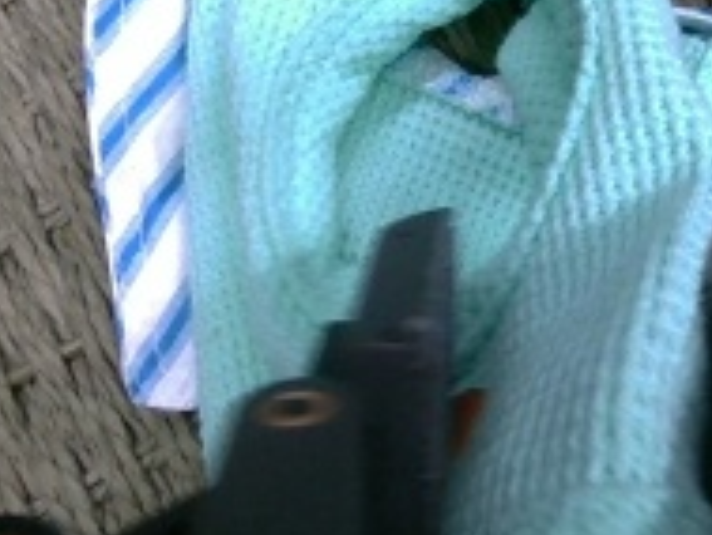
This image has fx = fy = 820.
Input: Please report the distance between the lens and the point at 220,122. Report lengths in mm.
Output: 137 millimetres
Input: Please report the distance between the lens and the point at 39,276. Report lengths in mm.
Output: 168 millimetres
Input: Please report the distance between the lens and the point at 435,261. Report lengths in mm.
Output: 91 millimetres
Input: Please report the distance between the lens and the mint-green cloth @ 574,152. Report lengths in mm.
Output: 95 millimetres
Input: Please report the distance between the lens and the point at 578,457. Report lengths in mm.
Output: 75 millimetres
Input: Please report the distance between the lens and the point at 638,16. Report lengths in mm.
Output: 97 millimetres
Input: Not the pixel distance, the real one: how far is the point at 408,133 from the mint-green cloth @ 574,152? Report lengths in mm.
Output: 39 millimetres
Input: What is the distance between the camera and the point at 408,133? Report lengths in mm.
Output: 129 millimetres
